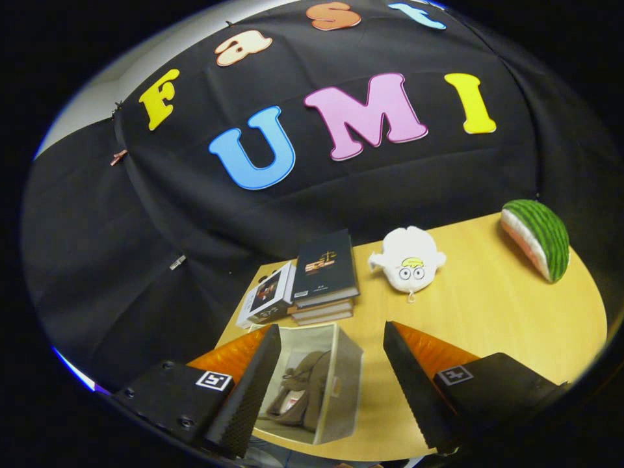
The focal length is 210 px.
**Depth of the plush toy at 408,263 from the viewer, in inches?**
Maybe 18.1 inches.

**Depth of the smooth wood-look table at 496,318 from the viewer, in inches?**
Maybe 11.3 inches.

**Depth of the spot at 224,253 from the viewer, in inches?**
Maybe 40.5 inches.

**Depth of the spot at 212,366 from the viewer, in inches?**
Maybe 3.4 inches.

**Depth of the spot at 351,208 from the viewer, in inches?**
Maybe 32.3 inches.

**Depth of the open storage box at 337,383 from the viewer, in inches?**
Maybe 9.5 inches.

